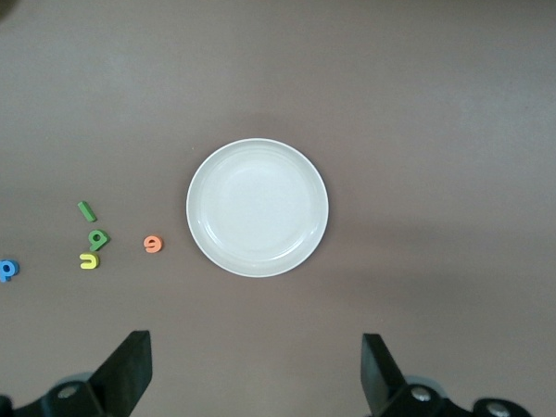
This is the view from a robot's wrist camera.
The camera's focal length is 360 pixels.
- Give the pixel coordinates of a beige plate. Answer in JSON.
- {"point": [258, 207]}
